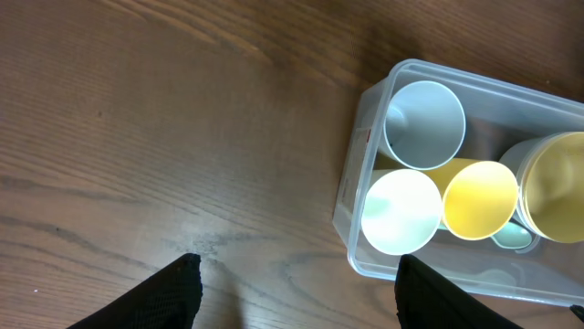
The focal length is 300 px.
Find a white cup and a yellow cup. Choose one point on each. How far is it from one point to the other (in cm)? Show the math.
White cup: at (404, 208), depth ≈ 26.6 cm
Yellow cup: at (475, 183), depth ≈ 28.1 cm
Offset in the image plane ≈ 7.7 cm
Depth offset = 28.1 − 26.6 = 1.5 cm
Distance = √(offset in the image plane² + depth offset²) = √(7.7² + 1.5²) = 7.8 cm
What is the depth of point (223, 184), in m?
0.324
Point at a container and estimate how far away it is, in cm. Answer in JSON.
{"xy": [516, 114], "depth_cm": 31.2}
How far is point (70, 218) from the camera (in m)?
0.305
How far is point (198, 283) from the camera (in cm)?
9.7
